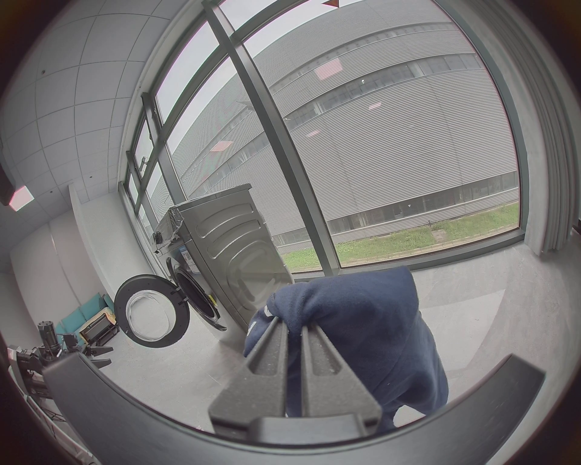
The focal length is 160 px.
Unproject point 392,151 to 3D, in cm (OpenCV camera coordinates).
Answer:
(55.8, -44.0, 70.7)

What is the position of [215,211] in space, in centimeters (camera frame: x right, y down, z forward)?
(-28.4, -8.0, 55.5)

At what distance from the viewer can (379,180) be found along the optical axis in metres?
0.808

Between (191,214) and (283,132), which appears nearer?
(191,214)

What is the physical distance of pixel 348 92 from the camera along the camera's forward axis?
2.160 ft

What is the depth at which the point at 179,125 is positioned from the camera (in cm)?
128.9

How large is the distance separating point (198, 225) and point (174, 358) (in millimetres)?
1211

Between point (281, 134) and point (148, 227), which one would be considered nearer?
point (281, 134)

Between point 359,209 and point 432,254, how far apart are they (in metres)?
0.577

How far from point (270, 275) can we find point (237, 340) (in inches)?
14.37

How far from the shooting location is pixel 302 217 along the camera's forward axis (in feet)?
3.116

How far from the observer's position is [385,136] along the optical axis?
0.689 meters

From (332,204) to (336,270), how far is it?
18.21 inches

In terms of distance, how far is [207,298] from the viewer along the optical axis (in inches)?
22.77

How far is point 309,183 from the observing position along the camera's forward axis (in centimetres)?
98.7

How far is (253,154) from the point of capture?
105.6 centimetres

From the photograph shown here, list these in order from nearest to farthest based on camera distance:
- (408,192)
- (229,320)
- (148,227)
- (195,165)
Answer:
(229,320) → (408,192) → (195,165) → (148,227)

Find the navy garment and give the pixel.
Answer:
(364,328)
